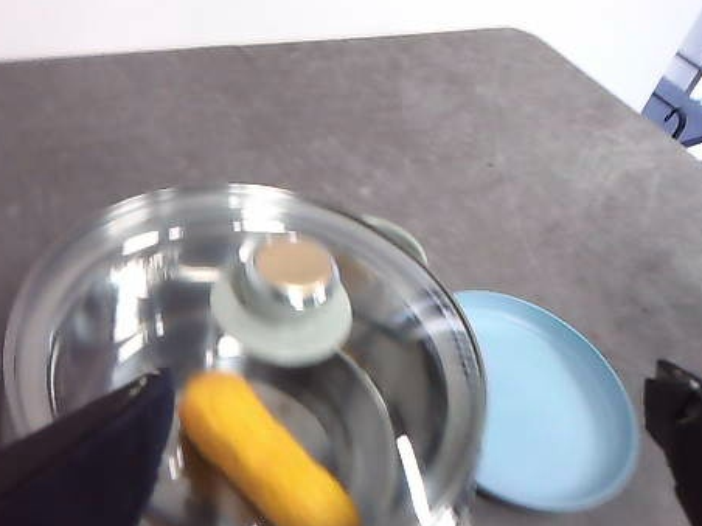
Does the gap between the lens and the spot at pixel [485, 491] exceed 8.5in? yes
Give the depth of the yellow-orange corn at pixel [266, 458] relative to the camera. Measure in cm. 38.7cm
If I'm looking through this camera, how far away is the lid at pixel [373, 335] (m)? 0.468m
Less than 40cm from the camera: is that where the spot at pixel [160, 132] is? no
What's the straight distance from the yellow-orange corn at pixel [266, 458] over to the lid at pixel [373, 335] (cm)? 11.6cm
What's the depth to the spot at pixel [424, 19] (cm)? 103.3cm
